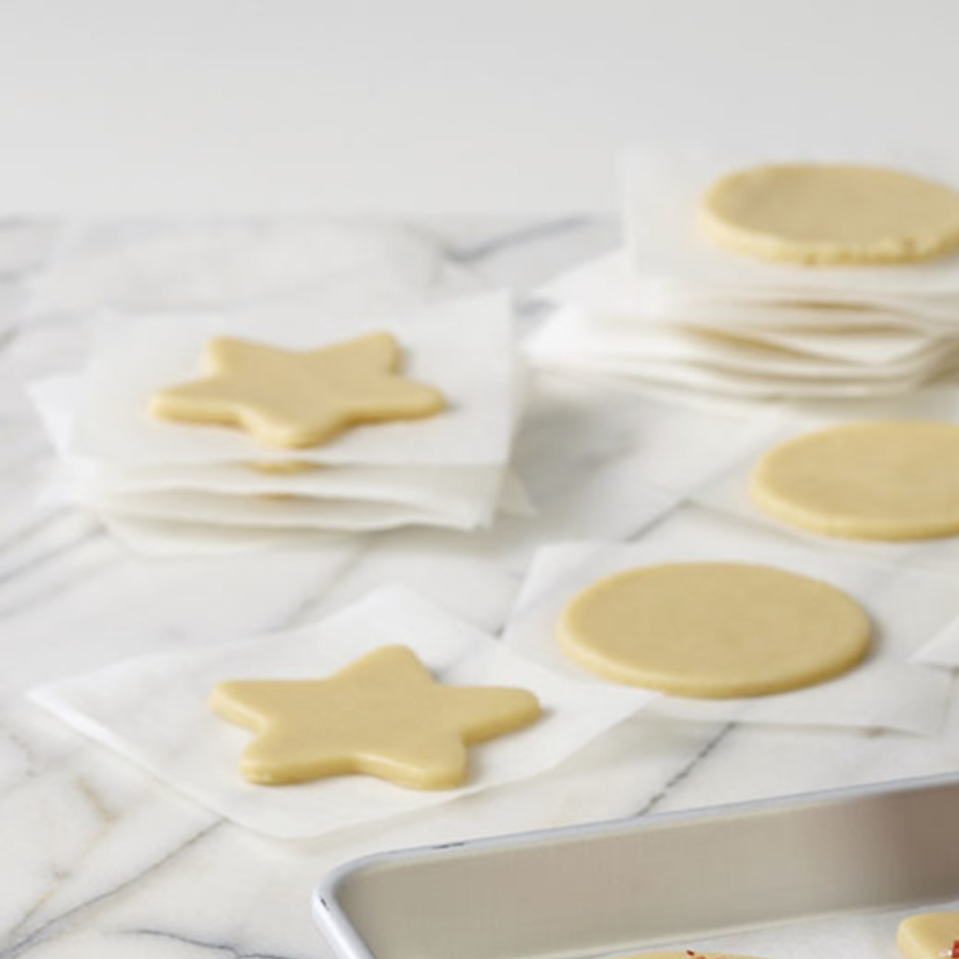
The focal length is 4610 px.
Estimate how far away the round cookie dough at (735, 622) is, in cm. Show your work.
Edges: (557, 630), (874, 632)
Physical span ≈ 7.5 cm
Span in pixels = √((874 - 557)² + (632 - 630)²) = 317 px
Depth = focal length · physical span / span in pixels = 4610 · 7.5 / 317 = 109.1 cm
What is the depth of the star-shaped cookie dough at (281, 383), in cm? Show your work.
Edges: (151, 412), (447, 401)
Physical span ≈ 7.5 cm
Span in pixels = √((447 - 151)² + (412 - 401)²) = 296 px
Depth = focal length · physical span / span in pixels = 4610 · 7.5 / 296 = 116.8 cm
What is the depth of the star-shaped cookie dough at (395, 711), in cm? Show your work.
Edges: (209, 701), (543, 713)
Physical span ≈ 7.5 cm
Span in pixels = √((543 - 209)² + (713 - 701)²) = 334 px
Depth = focal length · physical span / span in pixels = 4610 · 7.5 / 334 = 103.5 cm
